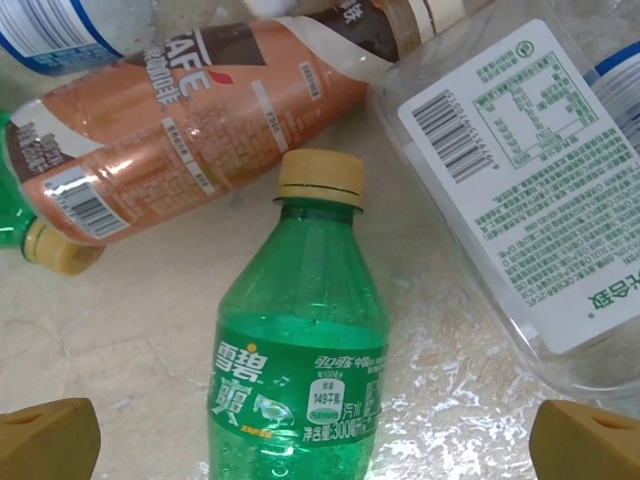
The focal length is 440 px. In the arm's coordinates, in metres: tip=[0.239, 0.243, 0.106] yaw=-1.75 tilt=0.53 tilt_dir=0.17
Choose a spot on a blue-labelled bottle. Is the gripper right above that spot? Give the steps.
Blue-labelled bottle: pixel (59, 28)
Where the gripper would land: (340, 379)
Offset right in the image ≈ -0.103 m
Offset up in the image ≈ 0.122 m
Image right, in the arm's axes = (cos(yaw), sin(yaw)) = (cos(-1.75), sin(-1.75)) = (-0.178, -0.984)
Image up, in the arm's axes = (-sin(yaw), cos(yaw)) = (0.984, -0.178)
Move = offset right × image right + offset up × image up = -0.103 × (-0.178, -0.984) + 0.122 × (0.984, -0.178) = (0.138, 0.080) m
New position = tip + move = (0.239, 0.243) + (0.138, 0.080) = (0.377, 0.323) m
Distance to move = √(0.138² + 0.080²) = 0.160 m
Lined up (within 0.02 m)? 0.160 ≥ 0.02, so no
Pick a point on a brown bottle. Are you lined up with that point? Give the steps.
Brown bottle: pixel (181, 121)
Where the gripper would land: (340, 379)
Offset right in the image ≈ -0.051 m
Offset up in the image ≈ 0.081 m
Image right, in the arm's axes = (cos(yaw), sin(yaw)) = (cos(-1.75), sin(-1.75)) = (-0.178, -0.984)
Image up, in the arm's axes = (-sin(yaw), cos(yaw)) = (0.984, -0.178)
Move = offset right × image right + offset up × image up = -0.051 × (-0.178, -0.984) + 0.081 × (0.984, -0.178) = (0.089, 0.036) m
New position = tip + move = (0.239, 0.243) + (0.089, 0.036) = (0.328, 0.279) m
Distance to move = √(0.089² + 0.036²) = 0.096 m
Lined up (within 0.02 m)? 0.096 ≥ 0.02, so no
